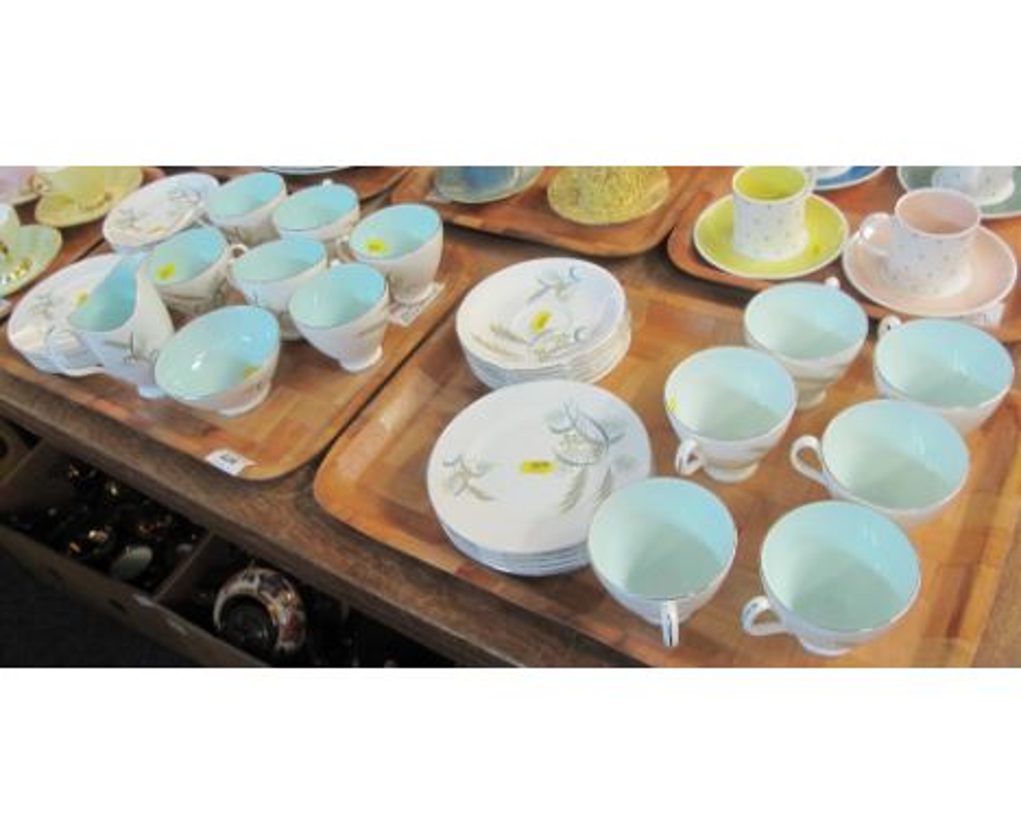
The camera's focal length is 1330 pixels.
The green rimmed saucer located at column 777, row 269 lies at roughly 45 inches from the camera.
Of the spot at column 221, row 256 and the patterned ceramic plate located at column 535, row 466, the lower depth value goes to the patterned ceramic plate located at column 535, row 466.
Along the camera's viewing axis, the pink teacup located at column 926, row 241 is 42 inches out.
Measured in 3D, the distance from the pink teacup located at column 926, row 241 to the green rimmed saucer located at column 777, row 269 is 5 inches.
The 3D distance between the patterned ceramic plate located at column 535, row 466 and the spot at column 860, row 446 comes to 10 inches.
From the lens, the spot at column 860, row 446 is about 39 inches away.
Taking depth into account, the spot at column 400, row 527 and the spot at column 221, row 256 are 13 inches apart.
